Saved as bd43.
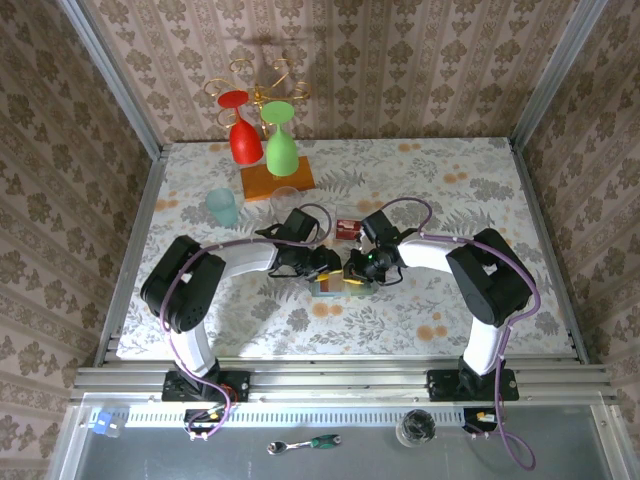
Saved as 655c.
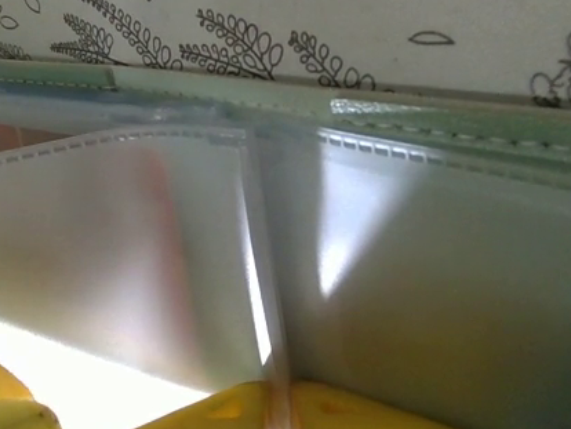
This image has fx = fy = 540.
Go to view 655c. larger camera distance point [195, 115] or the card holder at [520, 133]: point [195, 115]
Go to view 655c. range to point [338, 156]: 68 mm
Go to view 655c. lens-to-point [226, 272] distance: 85 mm
